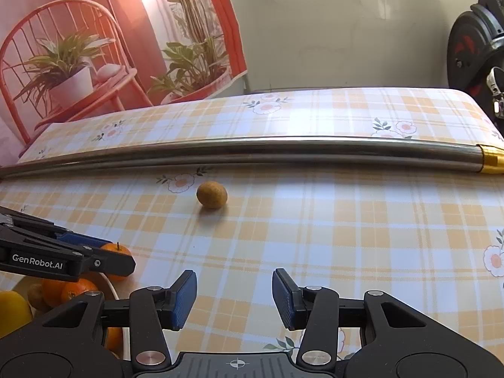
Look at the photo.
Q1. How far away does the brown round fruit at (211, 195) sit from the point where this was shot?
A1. About 0.262 m

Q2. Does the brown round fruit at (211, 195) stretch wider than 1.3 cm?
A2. Yep

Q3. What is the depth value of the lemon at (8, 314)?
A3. About 0.192 m

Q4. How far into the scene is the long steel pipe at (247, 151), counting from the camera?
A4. About 0.287 m

